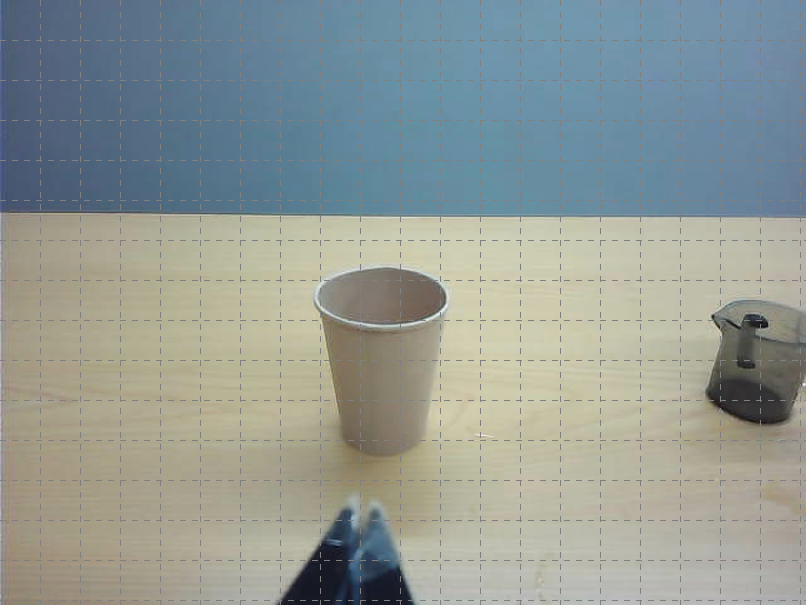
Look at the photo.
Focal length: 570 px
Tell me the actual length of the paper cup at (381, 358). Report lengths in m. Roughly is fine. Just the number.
0.11
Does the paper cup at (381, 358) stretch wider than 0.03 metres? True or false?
True.
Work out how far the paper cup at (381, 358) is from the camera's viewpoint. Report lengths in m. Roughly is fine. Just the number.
0.30
